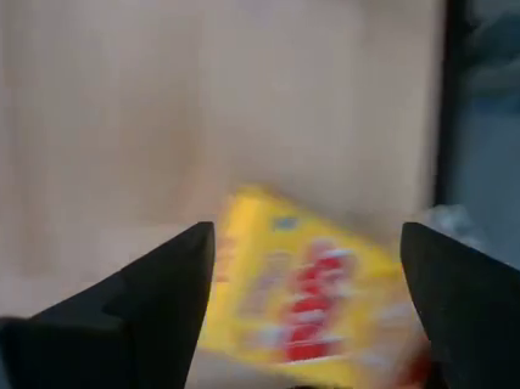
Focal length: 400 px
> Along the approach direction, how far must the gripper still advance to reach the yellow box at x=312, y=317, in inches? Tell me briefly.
Something like 2.2 inches.
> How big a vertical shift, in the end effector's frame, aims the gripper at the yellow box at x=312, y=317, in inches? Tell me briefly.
Around 2.8 inches down, I think.
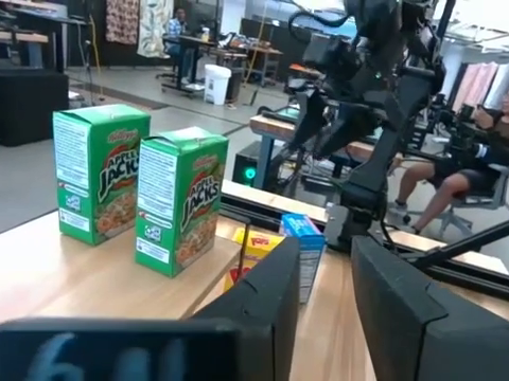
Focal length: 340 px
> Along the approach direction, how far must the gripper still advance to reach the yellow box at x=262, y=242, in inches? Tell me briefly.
Something like 11.6 inches.
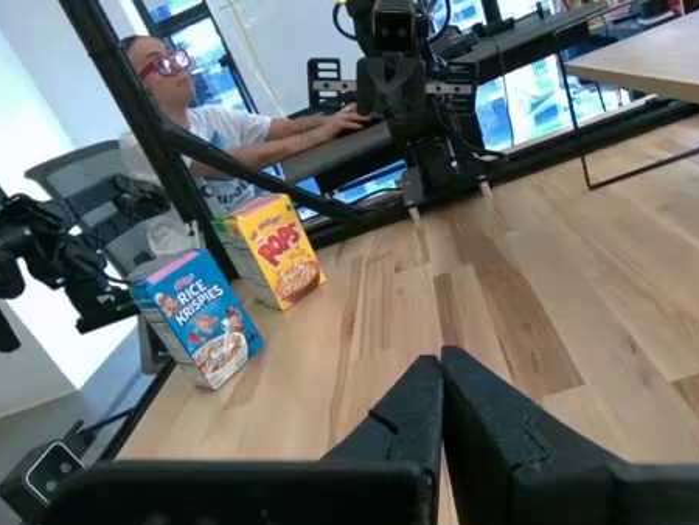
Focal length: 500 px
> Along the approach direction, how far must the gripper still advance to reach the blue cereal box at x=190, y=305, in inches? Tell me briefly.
Something like 13.6 inches.
